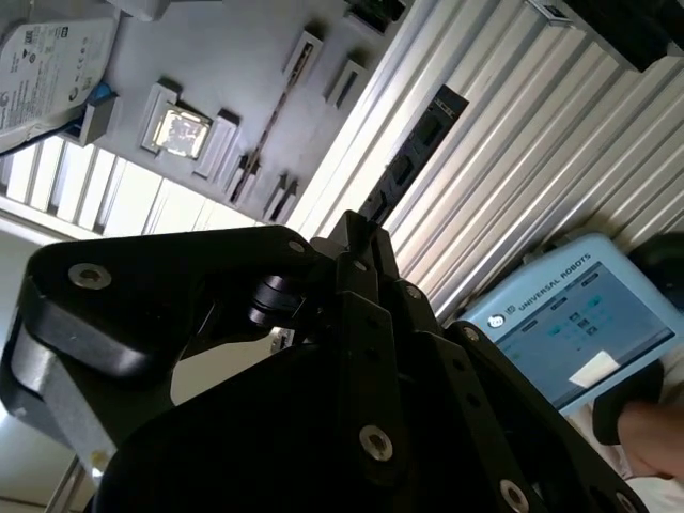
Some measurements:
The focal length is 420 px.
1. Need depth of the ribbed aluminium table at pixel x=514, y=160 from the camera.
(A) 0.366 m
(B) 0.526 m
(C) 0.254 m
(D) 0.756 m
(A)
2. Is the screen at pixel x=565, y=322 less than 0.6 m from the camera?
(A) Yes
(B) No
(A)
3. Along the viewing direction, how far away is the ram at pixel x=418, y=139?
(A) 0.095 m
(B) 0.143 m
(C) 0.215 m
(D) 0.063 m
(B)
